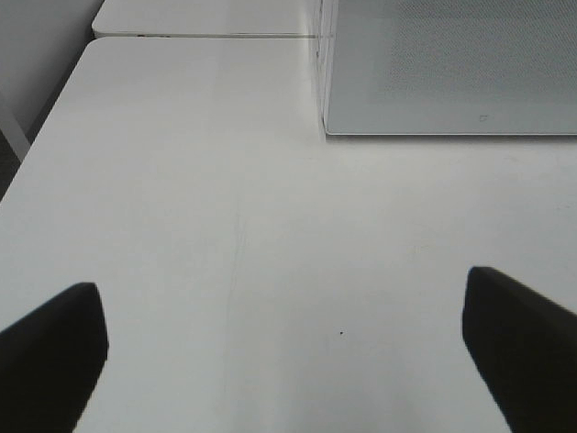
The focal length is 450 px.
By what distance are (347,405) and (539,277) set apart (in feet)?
0.702

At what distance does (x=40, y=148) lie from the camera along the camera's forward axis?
0.528 m

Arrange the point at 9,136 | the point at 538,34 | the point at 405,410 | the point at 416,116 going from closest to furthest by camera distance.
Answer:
the point at 405,410
the point at 538,34
the point at 416,116
the point at 9,136

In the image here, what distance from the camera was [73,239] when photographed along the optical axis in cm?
44.4

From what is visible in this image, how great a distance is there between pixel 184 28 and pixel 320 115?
296 mm

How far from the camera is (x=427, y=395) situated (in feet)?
1.150

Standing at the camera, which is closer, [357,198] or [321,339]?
[321,339]

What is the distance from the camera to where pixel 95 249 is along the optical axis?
1.431 ft

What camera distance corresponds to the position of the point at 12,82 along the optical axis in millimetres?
566

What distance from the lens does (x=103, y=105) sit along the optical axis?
22.80 inches

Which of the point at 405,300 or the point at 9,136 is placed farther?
the point at 9,136

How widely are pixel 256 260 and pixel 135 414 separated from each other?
15.8 centimetres

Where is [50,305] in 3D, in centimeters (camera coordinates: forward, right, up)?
(10.3, -5.3, -2.0)

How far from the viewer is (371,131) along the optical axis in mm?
516

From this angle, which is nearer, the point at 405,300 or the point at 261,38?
the point at 405,300

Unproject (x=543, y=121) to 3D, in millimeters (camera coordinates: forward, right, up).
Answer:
(505, 284, 106)

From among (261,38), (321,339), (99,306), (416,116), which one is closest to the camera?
(99,306)

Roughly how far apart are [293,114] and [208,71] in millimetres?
153

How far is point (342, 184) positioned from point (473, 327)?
376 millimetres

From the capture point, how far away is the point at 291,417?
34.0cm

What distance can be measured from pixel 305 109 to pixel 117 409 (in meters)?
0.390

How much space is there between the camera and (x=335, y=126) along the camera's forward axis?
1.666ft

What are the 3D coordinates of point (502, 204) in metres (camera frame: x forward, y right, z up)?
(0.470, 0.220, 0.013)
